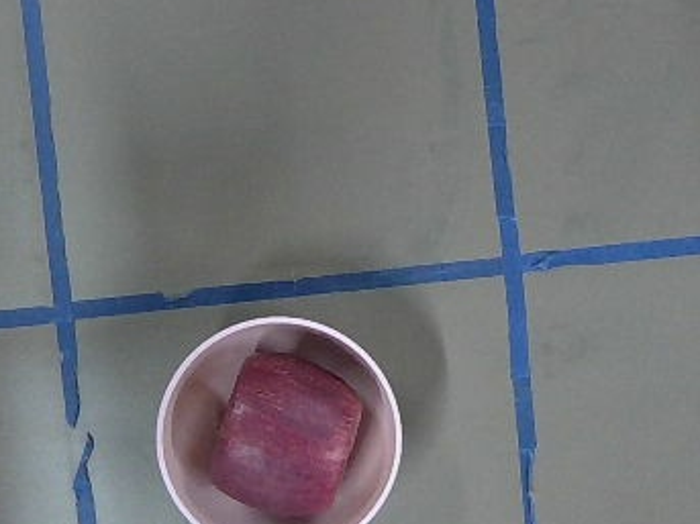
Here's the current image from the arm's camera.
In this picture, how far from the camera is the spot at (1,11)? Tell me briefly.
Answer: Close to 50.3 centimetres.
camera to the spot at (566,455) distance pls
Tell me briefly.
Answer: 52.1 centimetres, roughly.
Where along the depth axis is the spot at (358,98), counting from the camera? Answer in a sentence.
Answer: The depth is 50.4 centimetres.
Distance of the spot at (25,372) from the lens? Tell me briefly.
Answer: Roughly 52.3 centimetres from the viewpoint.
